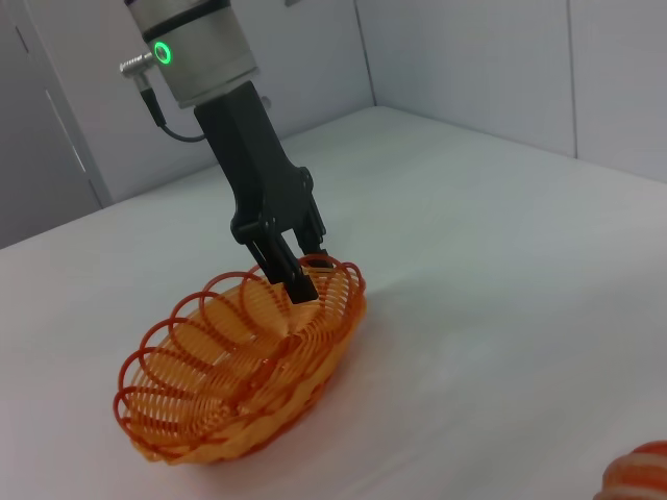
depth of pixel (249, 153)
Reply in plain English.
That's 368 mm.

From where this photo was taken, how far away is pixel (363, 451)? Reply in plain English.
349 mm or so.

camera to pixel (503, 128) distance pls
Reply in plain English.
Pixel (503, 128) sits about 685 mm away.

